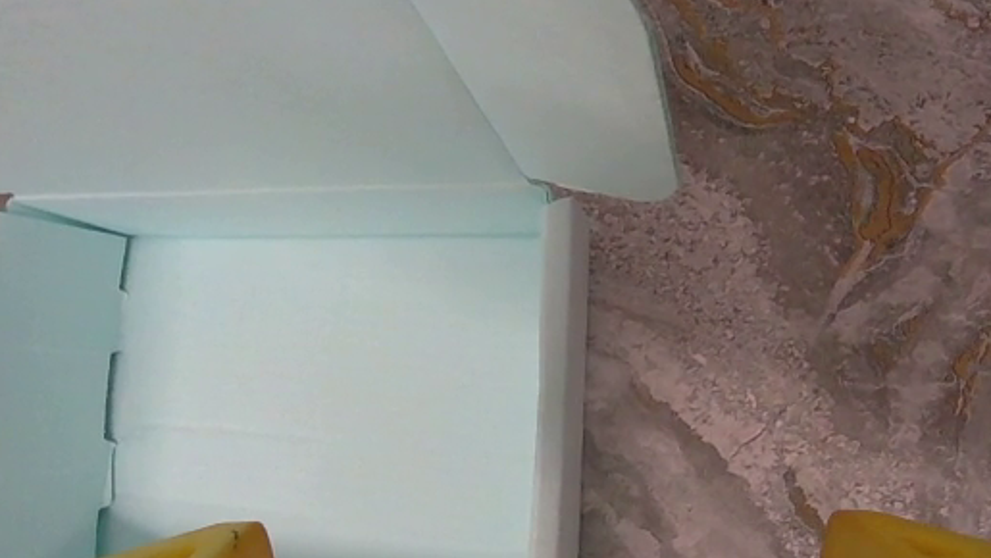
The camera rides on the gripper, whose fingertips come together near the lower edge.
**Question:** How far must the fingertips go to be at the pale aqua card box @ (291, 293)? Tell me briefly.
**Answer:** About 14.4 cm straight-line.

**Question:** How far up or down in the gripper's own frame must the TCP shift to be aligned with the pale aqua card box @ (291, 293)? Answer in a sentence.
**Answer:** It's 2.6 cm down.

